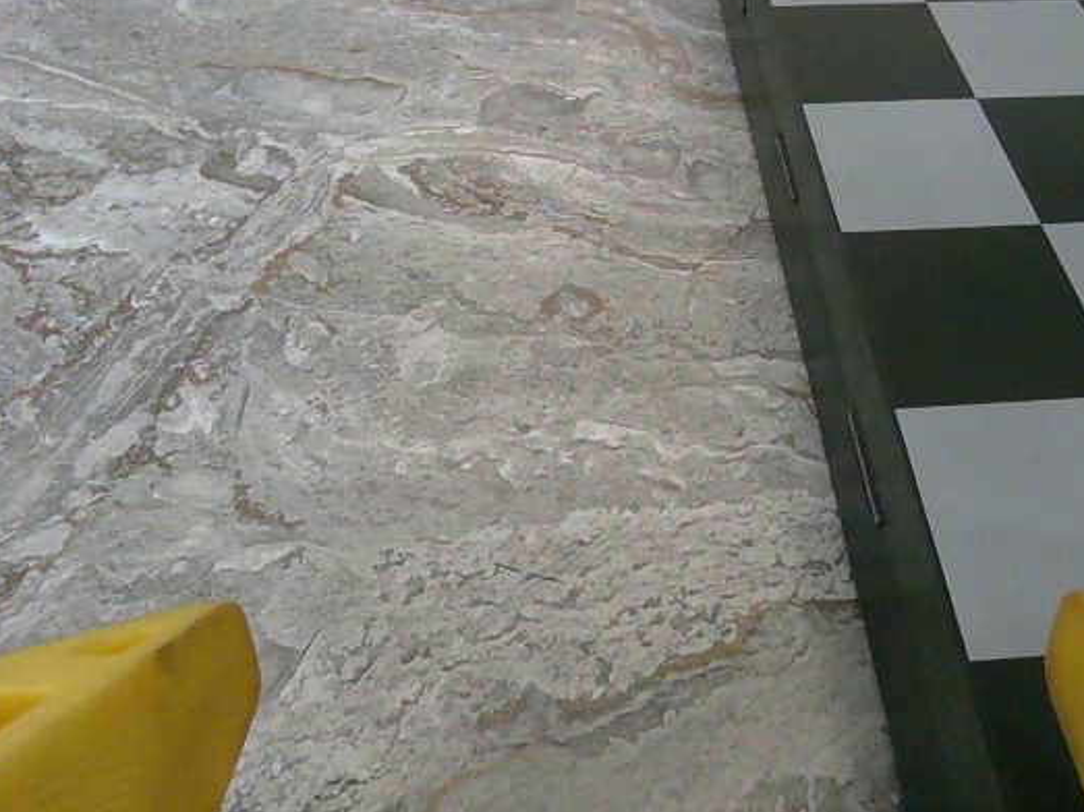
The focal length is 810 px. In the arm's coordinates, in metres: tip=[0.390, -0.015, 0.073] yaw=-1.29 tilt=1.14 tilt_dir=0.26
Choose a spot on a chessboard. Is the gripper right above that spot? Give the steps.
Chessboard: at (1016, 249)
Spot straight below the gripper: (648, 755)
Gap right in the picture ≈ 0.071 m
Gap up in the picture ≈ 0.077 m
Picture right, in the arm's axes = (cos(yaw), sin(yaw)) = (cos(-1.29), sin(-1.29)) = (0.277, -0.961)
Picture up, in the arm's axes = (-sin(yaw), cos(yaw)) = (0.961, 0.277)
Move = gap right × picture right + gap up × picture up = 0.071 × (0.277, -0.961) + 0.077 × (0.961, 0.277) = (0.094, -0.047) m
Goal = tip + move = (0.390, -0.015) + (0.094, -0.047) = (0.484, -0.062) m
Distance to move = √(0.094² + (-0.047)²) = 0.105 m
Lined up (within 0.02 m)? 0.105 ≥ 0.02, so no
